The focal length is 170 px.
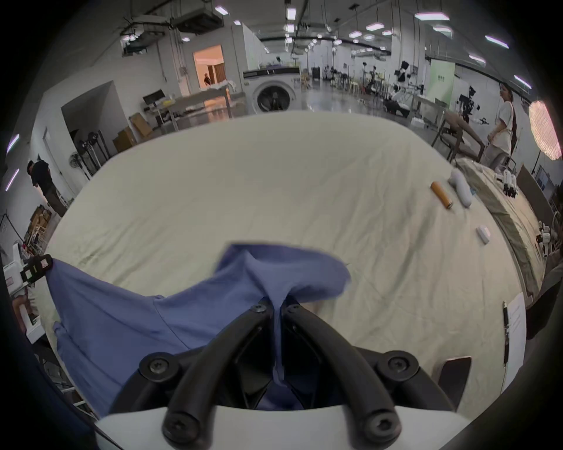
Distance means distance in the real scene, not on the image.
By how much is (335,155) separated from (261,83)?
159.6 centimetres

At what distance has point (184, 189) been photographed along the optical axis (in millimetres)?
325

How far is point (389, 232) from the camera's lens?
0.222 metres

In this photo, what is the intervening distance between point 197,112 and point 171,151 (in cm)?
566.8

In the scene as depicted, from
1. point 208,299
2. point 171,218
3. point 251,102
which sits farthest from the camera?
point 251,102

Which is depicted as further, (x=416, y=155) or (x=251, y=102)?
(x=251, y=102)

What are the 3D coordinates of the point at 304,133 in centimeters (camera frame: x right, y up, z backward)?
(7.1, 28.3, -46.1)

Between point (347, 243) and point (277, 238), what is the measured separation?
97 millimetres

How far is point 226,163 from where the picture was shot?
0.371m

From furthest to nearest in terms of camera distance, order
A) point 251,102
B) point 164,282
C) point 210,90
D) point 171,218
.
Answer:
1. point 251,102
2. point 210,90
3. point 171,218
4. point 164,282

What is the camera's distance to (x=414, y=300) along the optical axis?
156 mm

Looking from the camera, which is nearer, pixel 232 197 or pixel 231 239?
pixel 231 239

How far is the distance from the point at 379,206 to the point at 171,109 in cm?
220.2

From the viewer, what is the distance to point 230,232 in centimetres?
24.2

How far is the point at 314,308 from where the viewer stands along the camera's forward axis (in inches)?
6.65

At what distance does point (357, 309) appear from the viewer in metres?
0.163

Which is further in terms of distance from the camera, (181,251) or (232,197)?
(232,197)

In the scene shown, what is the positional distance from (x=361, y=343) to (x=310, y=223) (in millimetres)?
174

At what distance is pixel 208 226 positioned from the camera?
25.3cm

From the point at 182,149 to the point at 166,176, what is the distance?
0.597ft

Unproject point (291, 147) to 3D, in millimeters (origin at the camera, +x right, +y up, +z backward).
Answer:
(26, 199, -397)

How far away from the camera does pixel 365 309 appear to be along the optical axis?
0.162m

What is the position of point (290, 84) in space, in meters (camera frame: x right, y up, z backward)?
(0.091, 1.428, -1.290)
